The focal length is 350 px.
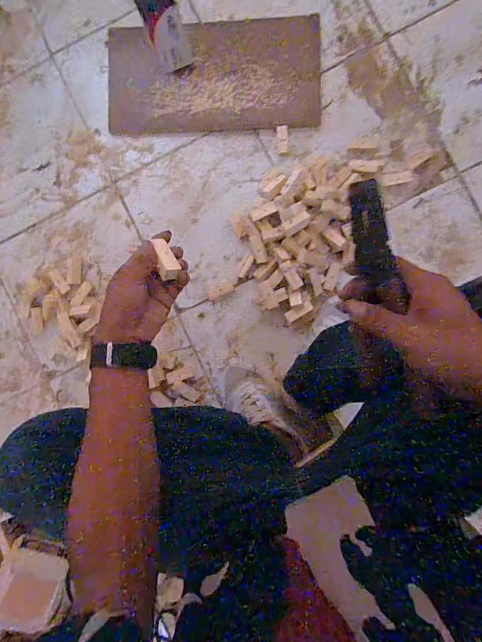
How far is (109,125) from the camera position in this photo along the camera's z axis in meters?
0.667

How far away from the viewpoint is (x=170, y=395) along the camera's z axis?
0.671 meters

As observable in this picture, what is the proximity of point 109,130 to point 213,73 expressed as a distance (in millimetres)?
233

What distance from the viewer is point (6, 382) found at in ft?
2.354

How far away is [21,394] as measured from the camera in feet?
2.343

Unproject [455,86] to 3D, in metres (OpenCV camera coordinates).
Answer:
(0.405, -0.442, 0.631)

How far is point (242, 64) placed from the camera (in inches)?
24.80

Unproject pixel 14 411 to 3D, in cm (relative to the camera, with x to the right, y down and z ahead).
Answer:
(-46.2, 18.3, 71.2)

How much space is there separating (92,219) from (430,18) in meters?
0.749

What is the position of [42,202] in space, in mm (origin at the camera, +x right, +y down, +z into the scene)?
(-408, -246, 692)

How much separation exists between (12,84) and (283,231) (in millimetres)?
633

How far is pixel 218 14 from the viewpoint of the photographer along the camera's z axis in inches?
25.88

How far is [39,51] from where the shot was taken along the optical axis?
2.186ft

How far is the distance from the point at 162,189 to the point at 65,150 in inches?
8.50

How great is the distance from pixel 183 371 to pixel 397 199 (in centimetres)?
52.8

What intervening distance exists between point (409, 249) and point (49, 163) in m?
0.740

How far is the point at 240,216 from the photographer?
65.8 cm

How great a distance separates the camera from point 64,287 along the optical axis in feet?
2.230
